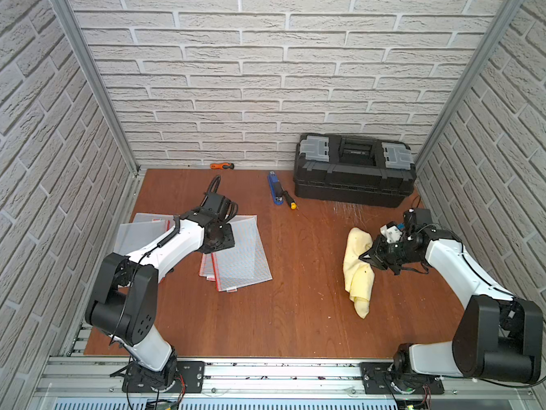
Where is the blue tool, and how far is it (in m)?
(277, 193), 1.091 m
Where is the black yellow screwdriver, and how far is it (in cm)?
(292, 205), 108.5 cm
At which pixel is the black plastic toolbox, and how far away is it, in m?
(369, 174), 0.987 m
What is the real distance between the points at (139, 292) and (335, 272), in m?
0.660
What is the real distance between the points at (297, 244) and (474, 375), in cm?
61.6
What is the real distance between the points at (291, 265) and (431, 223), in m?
0.427
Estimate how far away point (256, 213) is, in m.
1.090
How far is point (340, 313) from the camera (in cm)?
86.9
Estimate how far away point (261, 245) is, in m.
1.003
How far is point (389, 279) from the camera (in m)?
0.932
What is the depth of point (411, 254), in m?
0.714
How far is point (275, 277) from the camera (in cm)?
93.0
